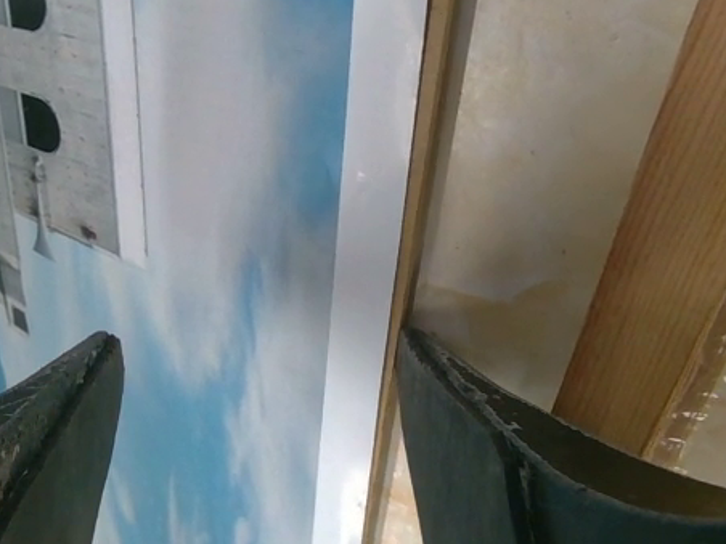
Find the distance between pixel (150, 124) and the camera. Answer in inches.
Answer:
7 inches.
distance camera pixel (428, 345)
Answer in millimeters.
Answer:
134 millimeters.
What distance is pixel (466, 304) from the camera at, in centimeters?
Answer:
14 centimeters.
